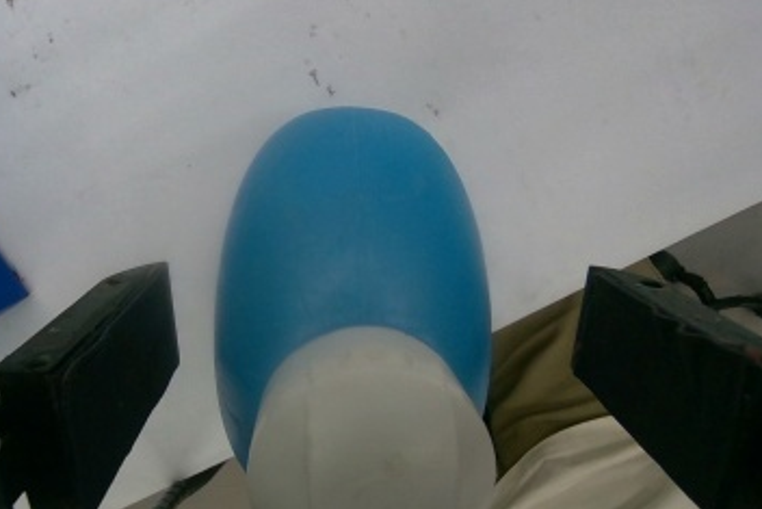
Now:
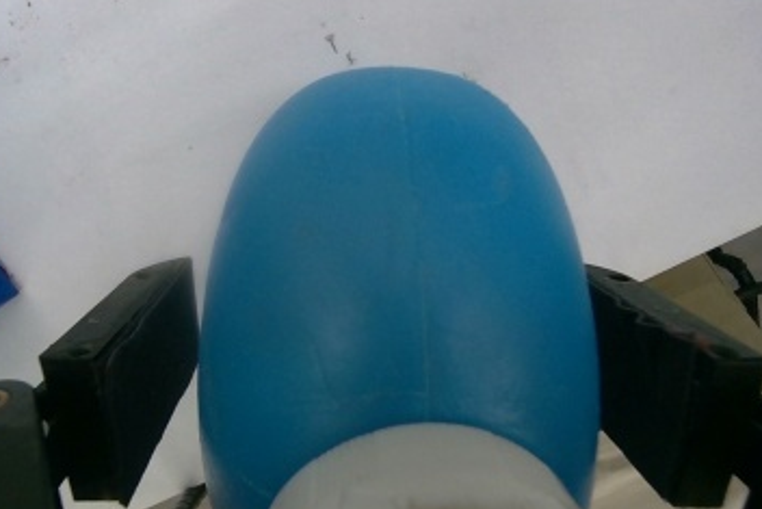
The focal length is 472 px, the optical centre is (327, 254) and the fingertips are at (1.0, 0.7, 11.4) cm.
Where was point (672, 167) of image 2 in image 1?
[607, 186]
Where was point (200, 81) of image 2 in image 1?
[199, 108]
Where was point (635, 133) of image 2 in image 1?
[575, 157]
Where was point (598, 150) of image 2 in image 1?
[544, 171]
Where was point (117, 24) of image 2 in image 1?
[128, 59]
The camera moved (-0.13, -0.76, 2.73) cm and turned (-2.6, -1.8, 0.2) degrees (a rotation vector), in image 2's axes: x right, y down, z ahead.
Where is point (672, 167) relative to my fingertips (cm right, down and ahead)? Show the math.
Same point in image 1: (607, 186)
Lens distortion: small
Corrected for the turn = (607, 186) rotated by (2.6, 1.8, -0.2) degrees = (629, 161)
Parallax in x = 629 - 672 = -43 px
Pixels from centre = 629 - 327 = 302 px
Depth = (focal length * move right - pixels from centre * move ahead) / parallax = (472 * (-0.13) - 302 * 2.73) / (-43) = (-61.36 - 824.46) / (-43) = -885.82 / (-43) = 20.6 cm
Right of the camera = (x - centre x) * depth / focal length = (672 - 327) * 20.6 / 472 = 15.1 cm
Down from the camera = (y - centre y) * depth / focal length = (167 - 254) * 20.6 / 472 = -3.8 cm
From the fingertips = (right, down, depth) - fingertips = (15.1, -3.8, 20.6) - (1.0, 0.7, 11.4) = (14.1, -4.5, 9.2) cm
Between the fingers? no
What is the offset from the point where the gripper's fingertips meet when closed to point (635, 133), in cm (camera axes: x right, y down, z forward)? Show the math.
Same point in image 1: (575, 157)
Lens distortion: small
Corrected for the turn = (575, 157) rotated by (2.6, 1.8, -0.2) degrees = (597, 132)
Parallax in x = 597 - 635 = -38 px
Pixels from centre = 597 - 327 = 270 px
Depth = (focal length * move right - pixels from centre * move ahead) / parallax = (472 * (-0.13) - 270 * 2.73) / (-38) = (-61.36 - 737.1) / (-38) = -798.46 / (-38) = 21.0 cm
Right of the camera ~ 13.9 cm
Down from the camera ~ -5.5 cm
From the fingertips = (right, down, depth) - fingertips = (13.9, -5.5, 21.0) - (1.0, 0.7, 11.4) = (12.9, -6.2, 9.6) cm
Between the fingers? no
